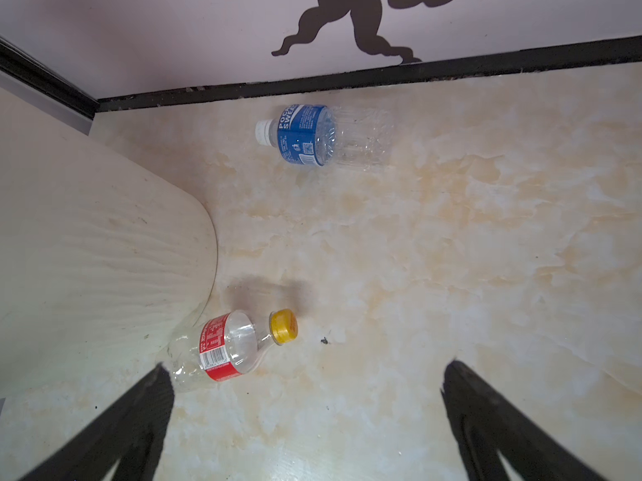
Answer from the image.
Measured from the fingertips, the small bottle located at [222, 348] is 21.3 cm away.
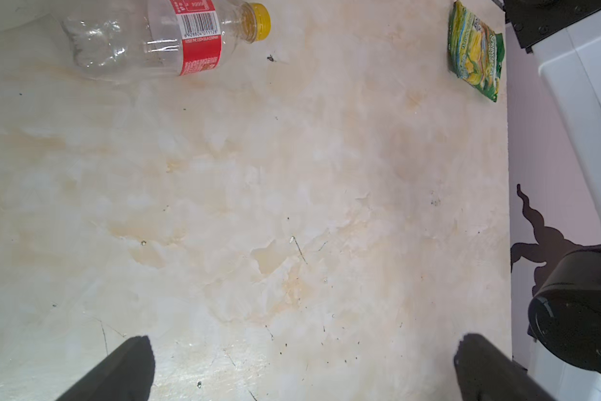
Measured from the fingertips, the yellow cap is 26.6 cm away.
